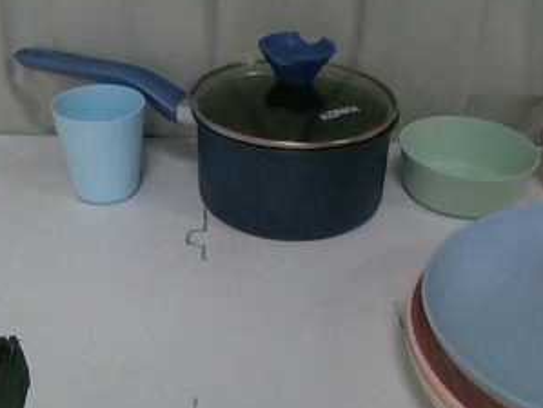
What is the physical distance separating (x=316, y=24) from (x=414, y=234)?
0.666 feet

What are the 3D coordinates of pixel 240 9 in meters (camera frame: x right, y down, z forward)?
(-0.027, -0.168, 0.624)

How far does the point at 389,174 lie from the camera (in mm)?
671

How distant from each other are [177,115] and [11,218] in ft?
0.528

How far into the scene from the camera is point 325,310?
1.654 feet

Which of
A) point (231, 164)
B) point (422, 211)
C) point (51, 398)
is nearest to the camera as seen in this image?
point (51, 398)

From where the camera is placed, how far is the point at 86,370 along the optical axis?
445mm

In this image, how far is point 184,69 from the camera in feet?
2.148

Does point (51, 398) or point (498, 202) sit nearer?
point (51, 398)

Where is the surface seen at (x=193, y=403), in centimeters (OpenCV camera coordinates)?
(-4.6, 11.7, 42.6)

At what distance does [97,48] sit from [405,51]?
276 millimetres

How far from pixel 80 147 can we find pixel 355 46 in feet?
0.848

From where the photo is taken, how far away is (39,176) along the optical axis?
2.111ft

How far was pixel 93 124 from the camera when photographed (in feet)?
1.828

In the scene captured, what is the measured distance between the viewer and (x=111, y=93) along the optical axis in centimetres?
61.4

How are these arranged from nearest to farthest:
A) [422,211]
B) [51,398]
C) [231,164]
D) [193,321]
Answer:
[51,398] → [193,321] → [231,164] → [422,211]

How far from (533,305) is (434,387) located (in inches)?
4.60

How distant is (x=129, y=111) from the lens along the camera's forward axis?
23.94 inches

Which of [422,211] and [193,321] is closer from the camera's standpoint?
[193,321]

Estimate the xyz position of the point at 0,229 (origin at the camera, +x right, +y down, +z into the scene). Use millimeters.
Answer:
(-217, 20, 573)

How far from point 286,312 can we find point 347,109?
16.5cm

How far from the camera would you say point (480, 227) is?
50.6cm

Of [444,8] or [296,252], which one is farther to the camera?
[444,8]
